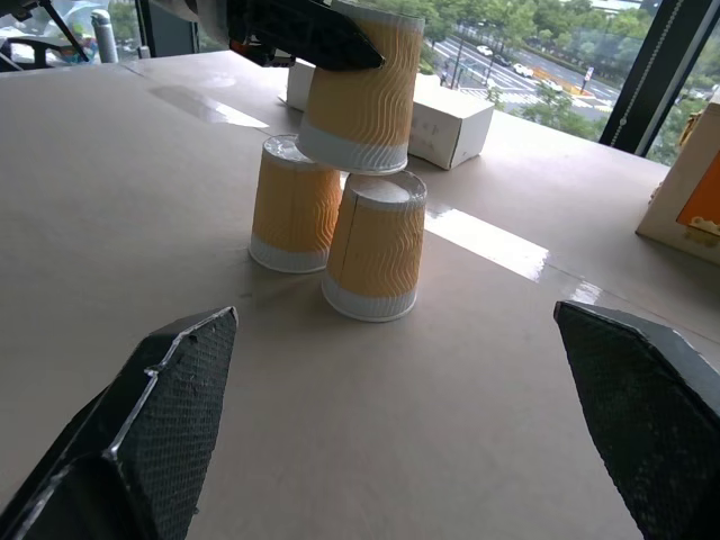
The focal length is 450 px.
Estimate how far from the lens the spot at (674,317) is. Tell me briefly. Somewhere near 31.6 centimetres.
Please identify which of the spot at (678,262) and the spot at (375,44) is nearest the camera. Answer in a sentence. The nearer one is the spot at (375,44).
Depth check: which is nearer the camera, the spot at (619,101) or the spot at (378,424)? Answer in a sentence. It looks like the spot at (378,424) is nearer.
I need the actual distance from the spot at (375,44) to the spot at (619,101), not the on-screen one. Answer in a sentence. They're about 73.3 centimetres apart.
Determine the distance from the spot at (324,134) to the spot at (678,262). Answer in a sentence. I'd say 33.2 centimetres.
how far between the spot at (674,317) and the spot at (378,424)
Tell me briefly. Straight line: 24.0 centimetres.
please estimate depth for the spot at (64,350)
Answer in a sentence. It's roughly 24.5 centimetres from the lens.
